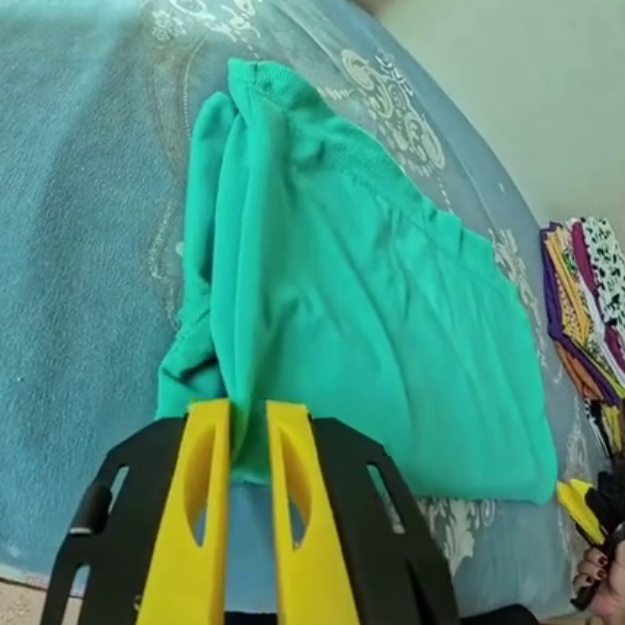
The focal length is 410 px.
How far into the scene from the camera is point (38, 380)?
17.8 cm

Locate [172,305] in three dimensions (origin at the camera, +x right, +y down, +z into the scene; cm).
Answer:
(-8.9, -0.7, 25.5)

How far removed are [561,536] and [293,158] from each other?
0.826 m

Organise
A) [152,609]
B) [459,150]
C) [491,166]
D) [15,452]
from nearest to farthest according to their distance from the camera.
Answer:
[152,609] → [15,452] → [459,150] → [491,166]

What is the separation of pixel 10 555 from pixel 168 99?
1.184 feet

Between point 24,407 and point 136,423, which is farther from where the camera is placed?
point 136,423

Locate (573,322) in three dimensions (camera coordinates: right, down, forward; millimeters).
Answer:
(660, -9, 947)

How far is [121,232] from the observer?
247 millimetres

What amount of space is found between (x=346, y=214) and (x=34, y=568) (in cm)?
37.9

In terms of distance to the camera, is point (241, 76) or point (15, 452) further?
point (241, 76)

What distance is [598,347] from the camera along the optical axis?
91.5 cm

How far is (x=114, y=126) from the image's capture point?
10.77 inches

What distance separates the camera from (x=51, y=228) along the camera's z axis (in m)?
0.213

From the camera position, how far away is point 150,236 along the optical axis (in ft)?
0.860

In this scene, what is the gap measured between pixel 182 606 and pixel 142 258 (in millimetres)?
232

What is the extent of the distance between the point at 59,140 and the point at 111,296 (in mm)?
121

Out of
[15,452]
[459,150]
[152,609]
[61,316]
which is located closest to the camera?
[152,609]

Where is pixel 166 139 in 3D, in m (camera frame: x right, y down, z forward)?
(-0.109, -0.143, 0.307)

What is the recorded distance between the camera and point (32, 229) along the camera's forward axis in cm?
20.3

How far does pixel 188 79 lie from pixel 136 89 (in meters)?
0.070

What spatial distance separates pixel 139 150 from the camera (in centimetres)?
28.2

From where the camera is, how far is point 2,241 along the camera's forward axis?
0.618ft
